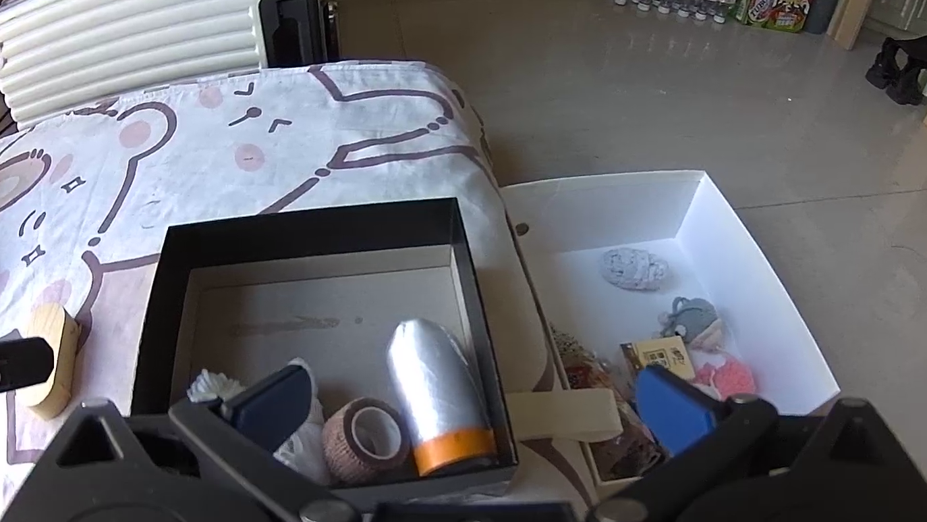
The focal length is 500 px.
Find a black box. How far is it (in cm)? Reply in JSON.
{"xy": [319, 287], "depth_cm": 34.9}
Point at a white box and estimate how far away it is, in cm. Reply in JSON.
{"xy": [675, 213], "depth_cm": 60.8}
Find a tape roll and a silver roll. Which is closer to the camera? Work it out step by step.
Tape roll: pixel (364, 439), depth ≈ 24.5 cm
Silver roll: pixel (432, 375), depth ≈ 27.3 cm
Comparison: 24.5 < 27.3
Closer: tape roll
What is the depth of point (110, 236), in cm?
37.1
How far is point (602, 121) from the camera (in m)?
0.839
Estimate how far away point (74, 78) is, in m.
0.473
